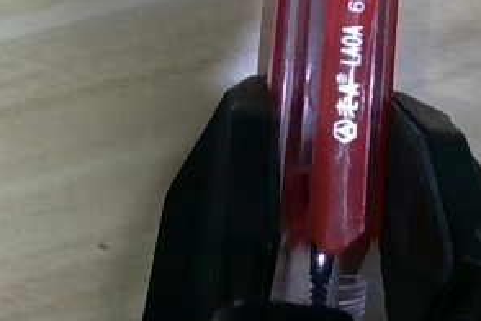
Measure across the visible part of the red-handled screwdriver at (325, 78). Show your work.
Actual size ≈ 2.2 cm
Edges: (265, 73), (391, 84)
Apparent size = √((391 − 265)² + (84 − 73)²) = 126 px
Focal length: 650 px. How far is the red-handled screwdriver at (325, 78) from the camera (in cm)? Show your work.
Depth = focal length × actual size ÷ apparent size = 650 × 2.2 ÷ 126 = 11.3 cm
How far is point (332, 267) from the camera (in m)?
0.106
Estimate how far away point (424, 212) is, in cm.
9.1
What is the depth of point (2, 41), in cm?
12.6
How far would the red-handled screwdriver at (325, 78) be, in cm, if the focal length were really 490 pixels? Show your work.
Depth = focal length × actual size ÷ apparent size = 490 × 2.2 ÷ 126 = 8.6 cm
